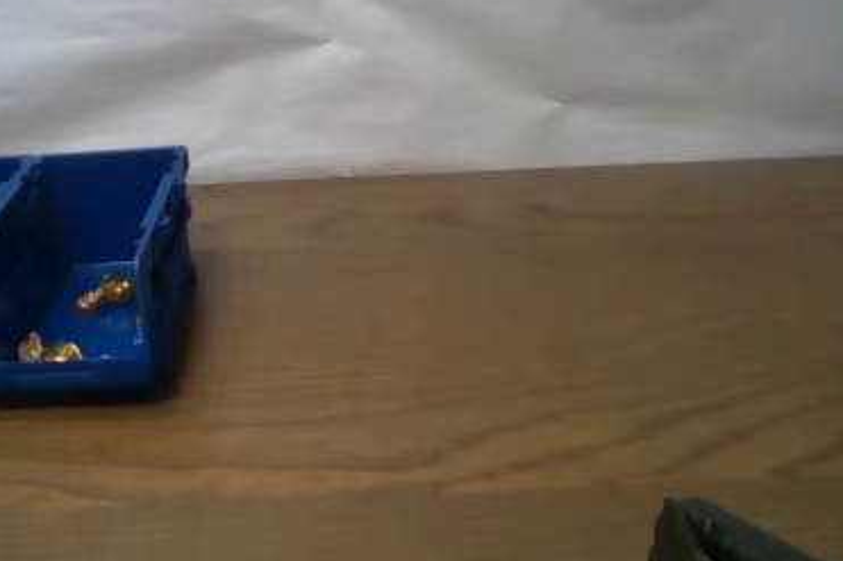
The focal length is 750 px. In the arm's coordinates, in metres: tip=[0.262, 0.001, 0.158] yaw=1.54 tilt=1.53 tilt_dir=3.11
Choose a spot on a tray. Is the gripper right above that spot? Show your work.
Tray: pixel (164, 230)
Spot straight below the gripper: below the picture
Offset right in the picture ≈ -0.091 m
Offset up in the picture ≈ 0.278 m
Picture right, in the arm's axes = (cos(yaw), sin(yaw)) = (cos(1.54), sin(1.54)) = (0.031, 1.000)
Picture up, in the arm's axes = (-sin(yaw), cos(yaw)) = (-1.000, 0.031)
Move = offset right * picture right + offset up * picture up = -0.091 * (0.031, 1.000) + 0.278 * (-1.000, 0.031) = (-0.281, -0.082) m
Goal = tip + move = (0.262, 0.001) + (-0.281, -0.082) = (-0.019, -0.081) m
Distance to move = sqrt((-0.281)^2 + (-0.082)^2) = 0.293 m
Lined up (within 0.02 m)? 0.293 >= 0.02, so no
